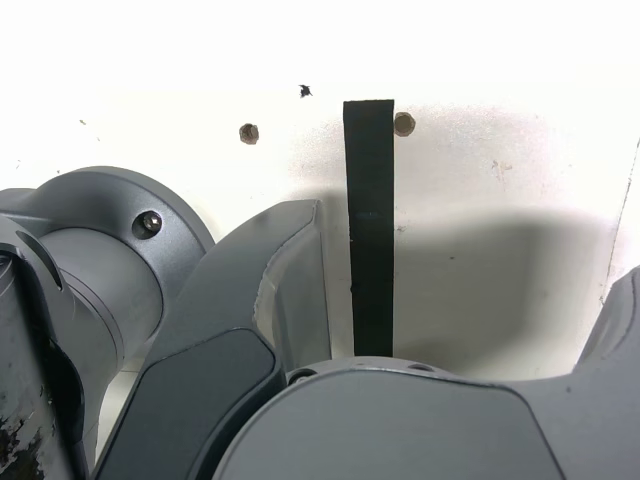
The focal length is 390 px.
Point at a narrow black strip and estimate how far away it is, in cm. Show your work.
Position in the image: (367, 120)
Edge pixels: (350, 228), (393, 228)
Span in pixels = 393 − 350 = 43 px
Real span ≈ 1.9 cm
Distance = focal length × real span / span in pixels = 390 × 1.9 / 43 = 17.2 cm
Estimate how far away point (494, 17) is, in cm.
13.6
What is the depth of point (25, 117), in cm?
17.8
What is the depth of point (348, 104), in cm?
15.5
